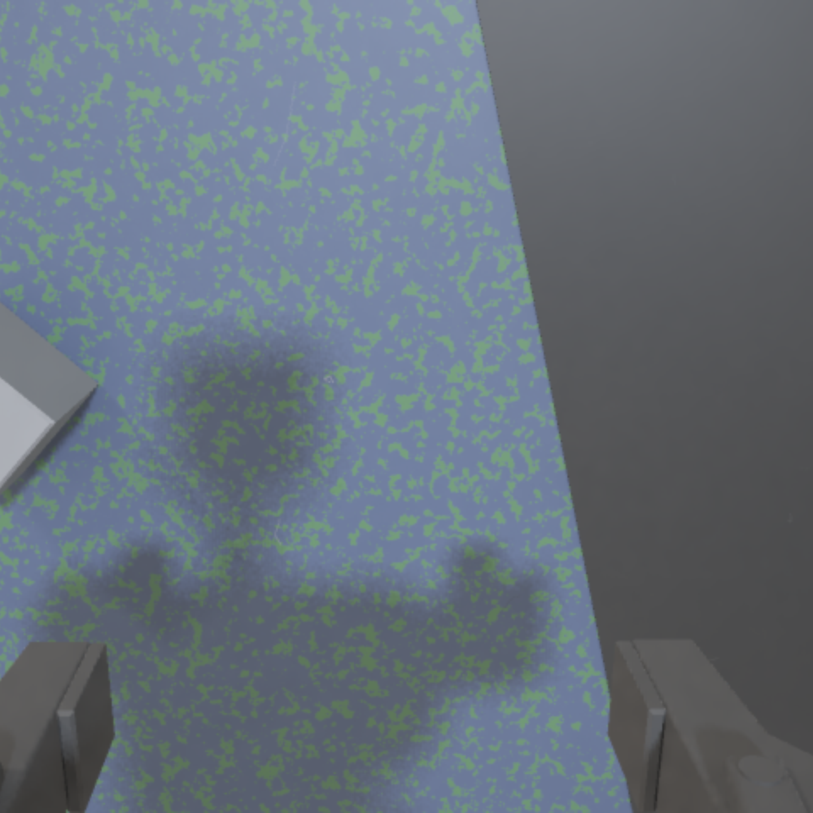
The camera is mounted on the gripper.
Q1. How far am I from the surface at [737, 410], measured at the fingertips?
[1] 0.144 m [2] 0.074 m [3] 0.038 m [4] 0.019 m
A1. [1]

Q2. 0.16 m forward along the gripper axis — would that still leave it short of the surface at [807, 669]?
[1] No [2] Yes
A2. [1]

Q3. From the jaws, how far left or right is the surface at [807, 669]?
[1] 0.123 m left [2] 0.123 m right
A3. [2]

